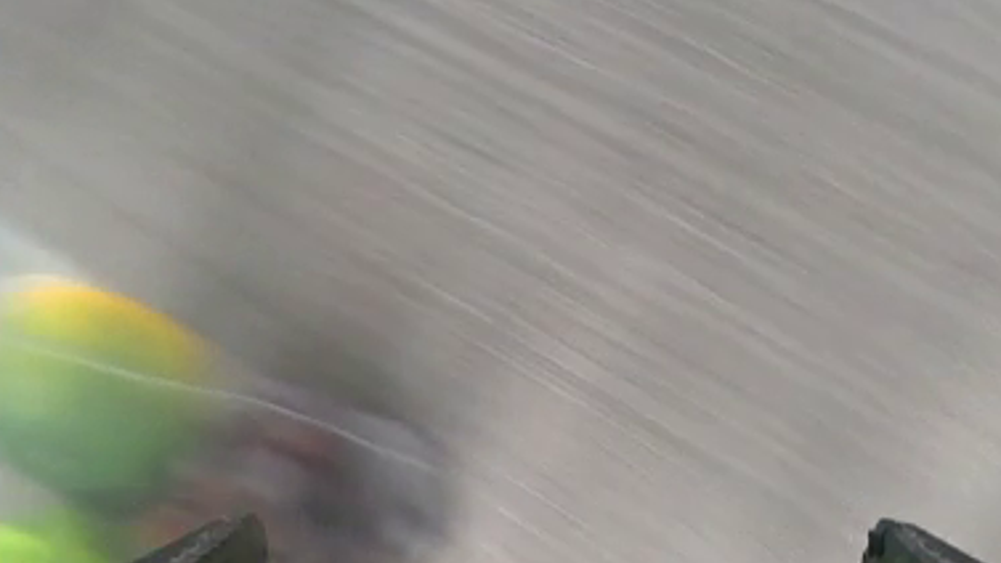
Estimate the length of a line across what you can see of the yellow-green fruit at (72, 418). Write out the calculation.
Actual size ≈ 7.0 cm
Opposite edges: (42, 485), (126, 299)
Size in the image = sqrt((126 - 42)^2 + (485 - 299)^2) = 204 px
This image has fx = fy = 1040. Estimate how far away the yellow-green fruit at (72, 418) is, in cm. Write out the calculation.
Depth = focal length * actual size / size in the image = 1040 * 7.0 / 204 = 35.7 cm
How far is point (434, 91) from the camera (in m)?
0.473
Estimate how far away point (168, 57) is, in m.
0.514
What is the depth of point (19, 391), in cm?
34.6
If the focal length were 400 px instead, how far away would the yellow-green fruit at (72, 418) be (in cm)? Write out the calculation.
Depth = focal length * actual size / size in the image = 400 * 7.0 / 204 = 13.7 cm
